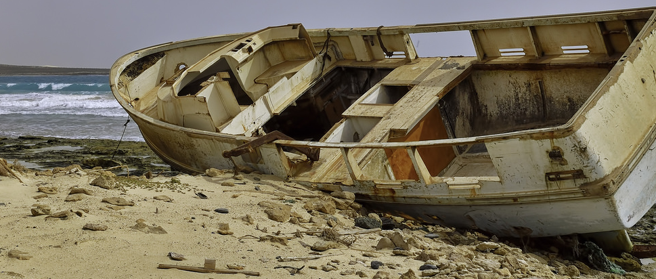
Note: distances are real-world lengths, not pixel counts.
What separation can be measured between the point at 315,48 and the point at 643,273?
5745 mm

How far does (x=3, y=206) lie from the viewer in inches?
220

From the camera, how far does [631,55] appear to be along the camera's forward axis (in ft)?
22.7

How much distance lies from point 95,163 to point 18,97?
25384 mm

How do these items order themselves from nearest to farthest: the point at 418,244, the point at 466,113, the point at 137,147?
the point at 418,244 < the point at 466,113 < the point at 137,147

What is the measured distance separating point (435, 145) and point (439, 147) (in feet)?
7.78

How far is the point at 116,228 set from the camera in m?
5.20

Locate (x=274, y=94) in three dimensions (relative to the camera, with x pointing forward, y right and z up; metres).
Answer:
(9.74, -0.74, 0.62)

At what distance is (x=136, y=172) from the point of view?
1111cm

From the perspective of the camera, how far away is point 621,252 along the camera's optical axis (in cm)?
689

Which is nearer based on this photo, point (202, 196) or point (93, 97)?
point (202, 196)

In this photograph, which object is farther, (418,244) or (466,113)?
(466,113)

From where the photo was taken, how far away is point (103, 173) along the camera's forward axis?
7153mm

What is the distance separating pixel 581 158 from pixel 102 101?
27864 mm

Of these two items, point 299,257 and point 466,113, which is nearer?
point 299,257

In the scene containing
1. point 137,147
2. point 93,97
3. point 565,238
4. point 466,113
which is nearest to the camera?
point 565,238

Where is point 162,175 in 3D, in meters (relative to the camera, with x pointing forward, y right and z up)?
(9.42, -2.21, -0.47)

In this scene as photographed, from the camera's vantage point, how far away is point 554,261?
21.1ft

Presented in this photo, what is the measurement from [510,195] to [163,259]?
3.21 meters

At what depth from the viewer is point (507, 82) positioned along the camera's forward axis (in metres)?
9.37

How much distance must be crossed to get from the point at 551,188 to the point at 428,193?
1.08m

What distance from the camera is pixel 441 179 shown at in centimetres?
703

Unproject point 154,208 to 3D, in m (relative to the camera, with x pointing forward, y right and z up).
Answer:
(5.93, -1.45, -0.57)
